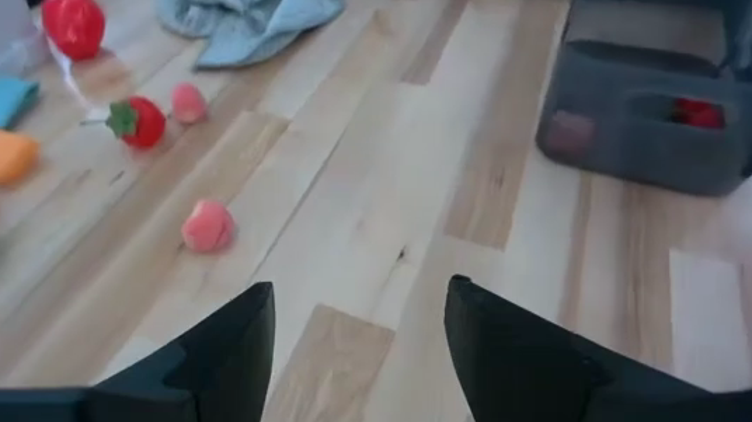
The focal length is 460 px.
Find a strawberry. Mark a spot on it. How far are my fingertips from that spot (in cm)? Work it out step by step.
Where the fingertips would meet: pixel (356, 300), depth ~ 11.0 cm
Strawberry: pixel (141, 121), depth ~ 33.7 cm
Ahead = object depth - fingertip depth = 33.7 - 11.0 = 22.7 cm
Right of the fingertips ~ -13.9 cm
Down from the fingertips ~ -9.3 cm
Straight-line distance = sqrt(ahead**2 + right**2 + down**2) = sqrt(22.7**2 + (-13.9)**2 + (-9.3)**2) = 28.2 cm
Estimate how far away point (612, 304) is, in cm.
25.0
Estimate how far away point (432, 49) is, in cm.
42.9
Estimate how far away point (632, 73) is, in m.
0.253
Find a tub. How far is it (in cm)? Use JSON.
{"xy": [651, 111], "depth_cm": 26.4}
